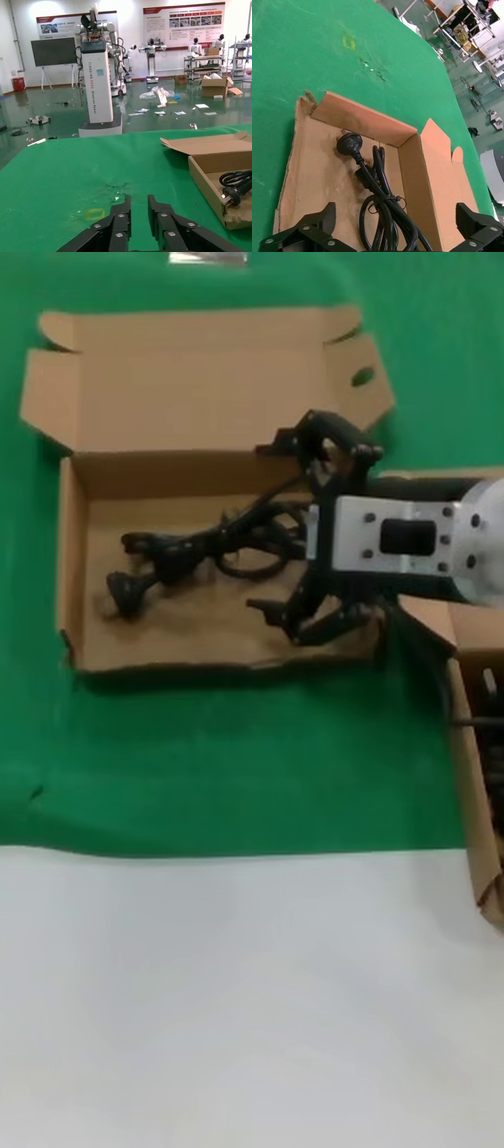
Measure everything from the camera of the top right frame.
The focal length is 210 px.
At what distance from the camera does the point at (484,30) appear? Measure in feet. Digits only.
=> 14.2
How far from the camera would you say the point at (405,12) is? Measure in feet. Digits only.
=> 11.0
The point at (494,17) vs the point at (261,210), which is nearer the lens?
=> point at (261,210)
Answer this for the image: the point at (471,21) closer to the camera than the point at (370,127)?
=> no
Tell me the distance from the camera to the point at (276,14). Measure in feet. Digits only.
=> 1.2
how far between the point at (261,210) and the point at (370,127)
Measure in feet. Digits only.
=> 0.6
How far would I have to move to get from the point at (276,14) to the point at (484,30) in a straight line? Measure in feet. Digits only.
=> 16.4
